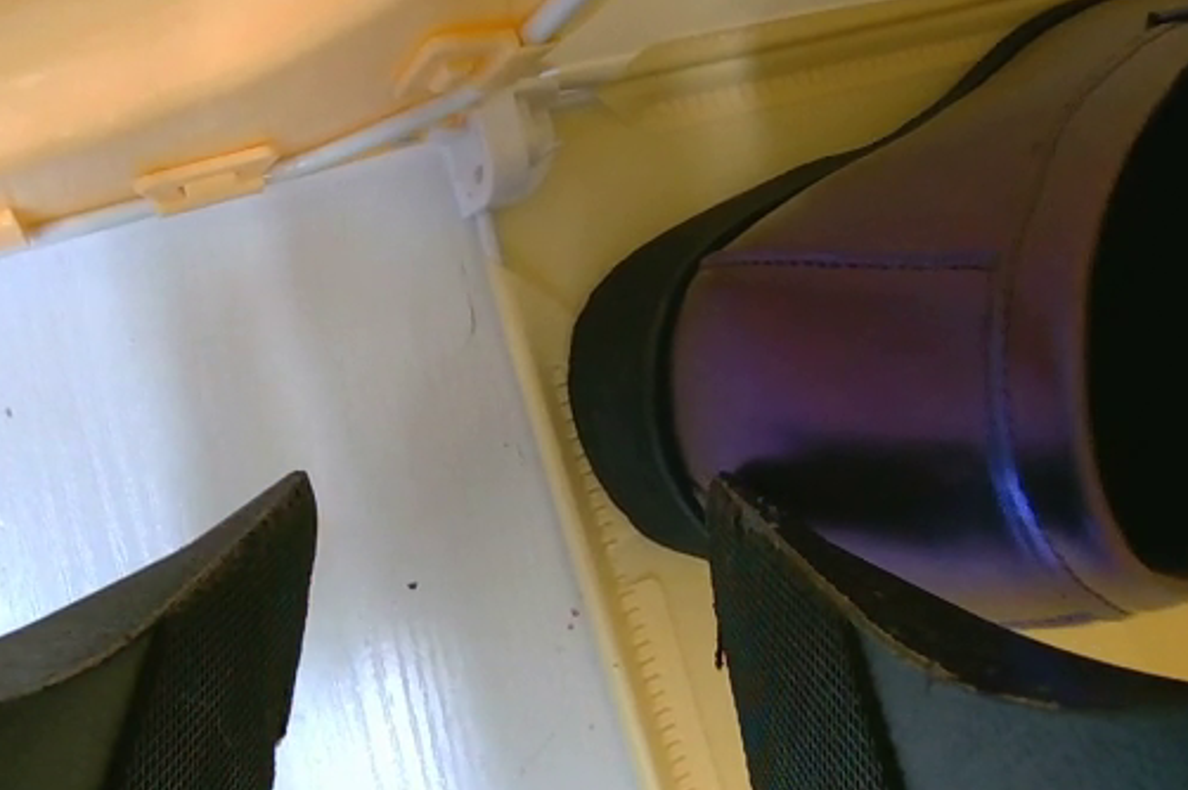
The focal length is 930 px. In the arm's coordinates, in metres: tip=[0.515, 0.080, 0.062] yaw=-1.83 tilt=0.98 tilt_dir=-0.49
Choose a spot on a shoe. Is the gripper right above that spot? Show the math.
Shoe: at (961, 339)
Spot straight below the gripper: (438, 482)
Error right in the picture ≈ 0.044 m
Error up in the picture ≈ 0.021 m
Picture right, in the arm's axes = (cos(yaw), sin(yaw)) = (cos(-1.83), sin(-1.83)) = (-0.256, -0.967)
Picture up, in the arm's axes = (-sin(yaw), cos(yaw)) = (0.967, -0.256)
Move = error right × picture right + error up × picture up = 0.044 × (-0.256, -0.967) + 0.021 × (0.967, -0.256) = (0.009, -0.048) m
New position = tip + move = (0.515, 0.080) + (0.009, -0.048) = (0.524, 0.032) m
Distance to move = √(0.009² + (-0.048)²) = 0.049 m
Lined up (within 0.02 m)? 0.049 ≥ 0.02, so no
